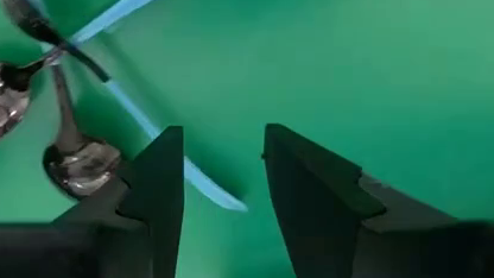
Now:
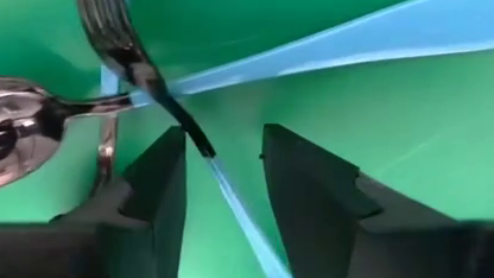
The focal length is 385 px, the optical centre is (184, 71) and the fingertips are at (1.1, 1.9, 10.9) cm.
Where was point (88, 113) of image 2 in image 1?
[42, 68]
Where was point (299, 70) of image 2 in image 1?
out of view
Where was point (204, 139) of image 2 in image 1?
[102, 71]
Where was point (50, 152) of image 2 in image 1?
[26, 102]
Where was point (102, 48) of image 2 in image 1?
[16, 22]
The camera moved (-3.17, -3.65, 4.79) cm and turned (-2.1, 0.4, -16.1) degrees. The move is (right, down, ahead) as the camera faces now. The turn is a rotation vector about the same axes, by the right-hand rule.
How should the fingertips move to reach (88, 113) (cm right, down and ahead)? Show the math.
In image 1: (42, 68)
Lens distortion: small
Without the rotation = (42, 68) rotated by (2.1, -0.4, 16.1) degrees = (47, 14)
Parallax in y = 14 − 113 = -99 px
Pixels from centre = 14 − 71 = -57 px
Depth = (focal length × move down − pixels from centre × move ahead) / parallax = (385 × (-3.65) − (-57) × 4.79) / (-99) = (-1405.25 − (-273.03)) / (-99) = -1132.22 / (-99) = 11.4 cm
Right of the camera = (x − centre x) × depth / focal length = (88 − 184) × 11.4 / 385 = -2.8 cm
Down from the camera = (y − centre y) × depth / focal length = (113 − 71) × 11.4 / 385 = 1.2 cm
From the fingertips = (right, down, depth) − fingertips = (-2.8, 1.2, 11.4) − (1.1, 1.9, 10.9) = (-3.9, -0.7, 0.5) cm
Between the fingers? maybe
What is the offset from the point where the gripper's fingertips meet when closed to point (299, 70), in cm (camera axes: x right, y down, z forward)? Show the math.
In image 1: out of view, so can't triangulate
Depth by eye ≈ 9.9 cm
Right of the camera = (x − centre x) × depth / focal length = (299 − 184) × 9.9 / 385 = 3.0 cm
Down from the camera = (y − centre y) × depth / focal length = (70 − 71) × 9.9 / 385 = 0.0 cm
From the fingertips = (right, down, depth) − fingertips = (3.0, 0.0, 9.9) − (1.1, 1.9, 10.9) = (1.9, -1.9, -1.0) cm
Between the fingers? no
